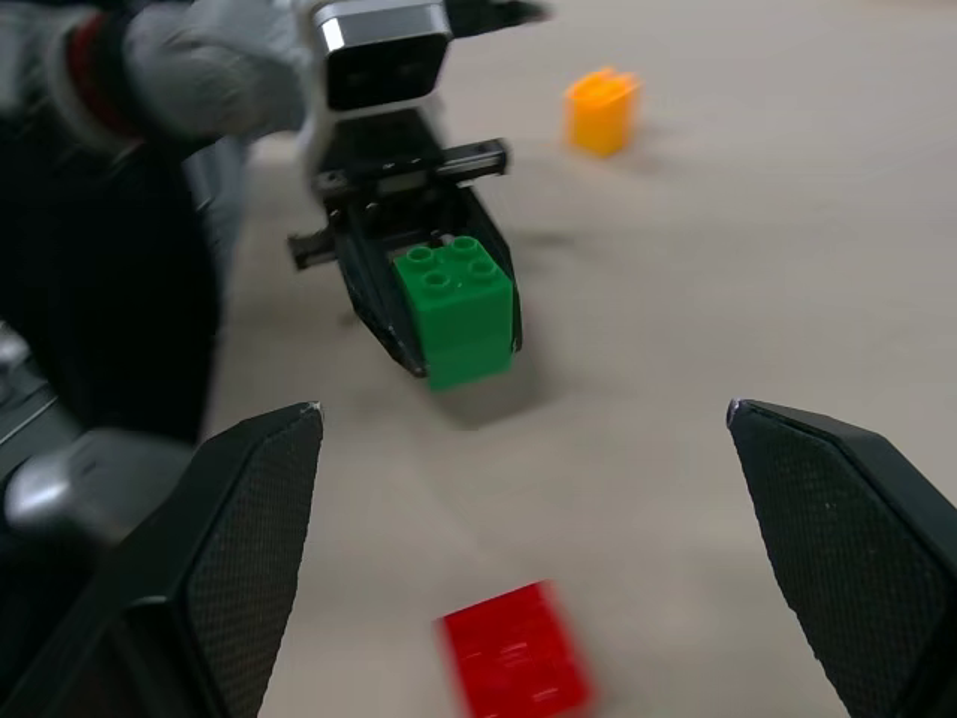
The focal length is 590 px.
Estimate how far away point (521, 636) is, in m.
0.15
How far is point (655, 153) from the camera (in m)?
0.37
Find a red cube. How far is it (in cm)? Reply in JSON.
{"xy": [516, 655], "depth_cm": 14.4}
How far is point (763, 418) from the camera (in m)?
0.09
